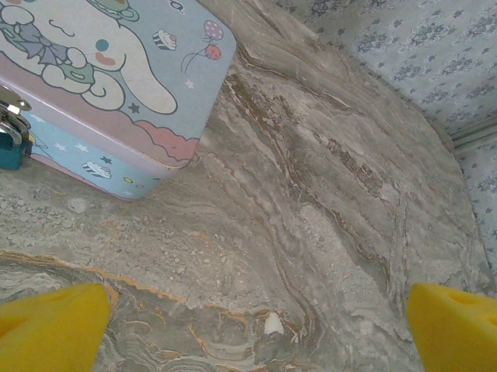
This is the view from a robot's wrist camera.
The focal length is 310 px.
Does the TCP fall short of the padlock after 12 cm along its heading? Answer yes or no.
No.
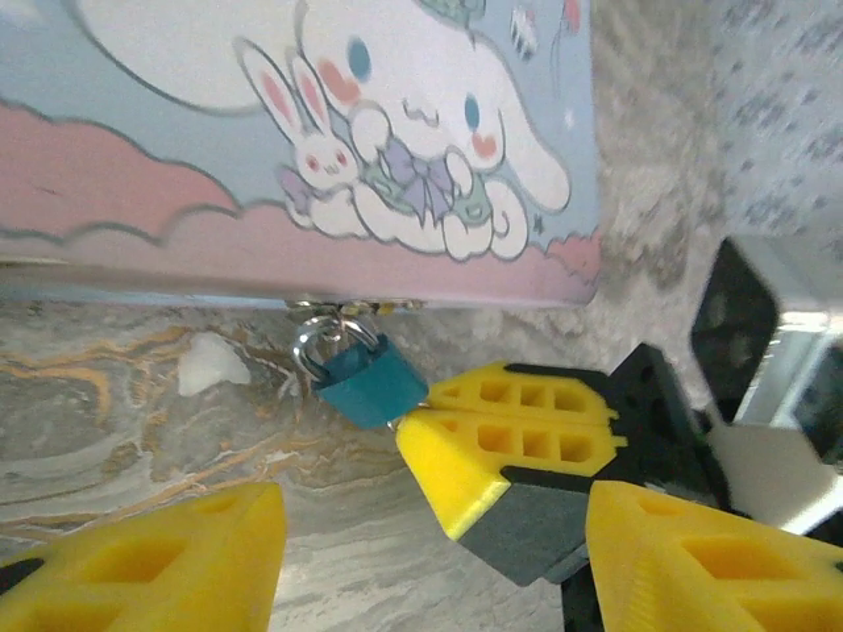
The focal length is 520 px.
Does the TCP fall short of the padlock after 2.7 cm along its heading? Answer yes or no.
Yes.
